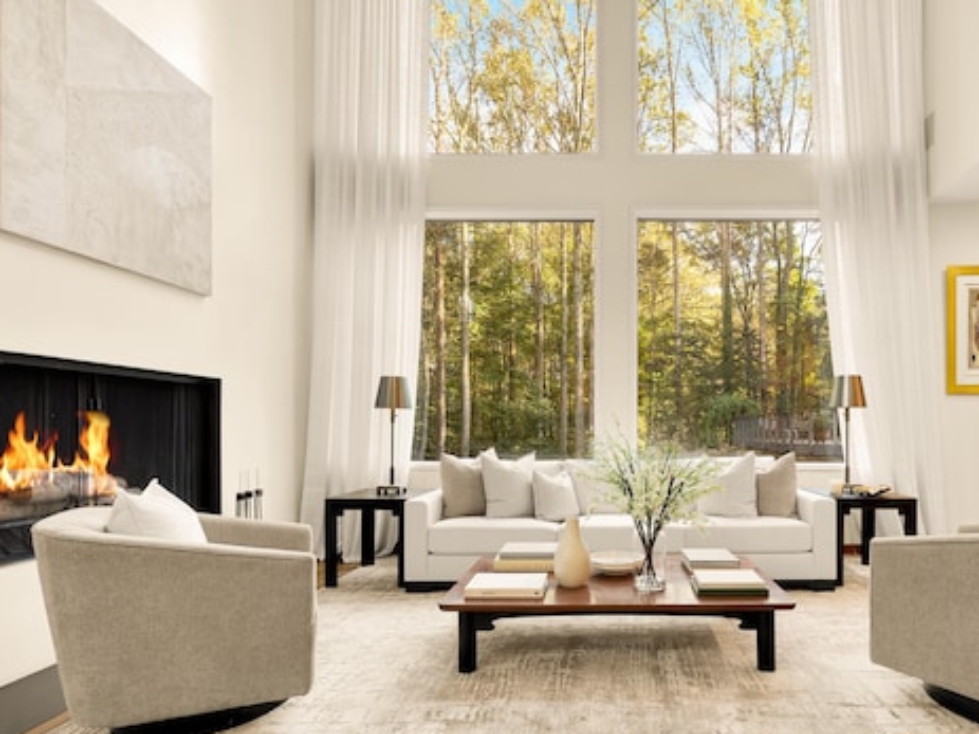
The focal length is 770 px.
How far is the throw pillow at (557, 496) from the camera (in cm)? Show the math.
Edge pixels: (559, 471), (559, 523)
Physical size ≈ 31.3 cm
Size in the image = 523 − 471 = 52 px
Depth = focal length × physical size / size in the image = 770 × 31.3 / 52 = 463.5 cm
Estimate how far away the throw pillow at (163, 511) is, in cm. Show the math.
Edge pixels: (106, 523), (207, 537)
Physical size ≈ 32.1 cm
Size in the image = √((207 − 106)² + (537 − 523)²) = 102 px
Depth = focal length × physical size / size in the image = 770 × 32.1 / 102 = 242.3 cm
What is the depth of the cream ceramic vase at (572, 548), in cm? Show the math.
Edge pixels: (572, 516), (572, 589)
Physical size ≈ 30.2 cm
Size in the image = 589 − 516 = 73 px
Depth = focal length × physical size / size in the image = 770 × 30.2 / 73 = 318.5 cm
